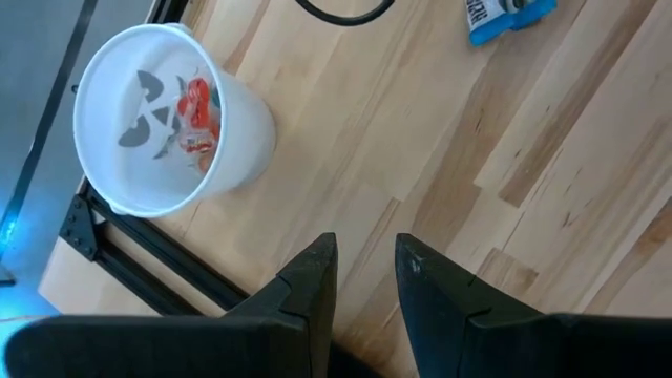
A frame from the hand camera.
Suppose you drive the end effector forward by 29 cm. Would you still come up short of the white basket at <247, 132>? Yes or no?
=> no
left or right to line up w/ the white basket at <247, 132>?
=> left
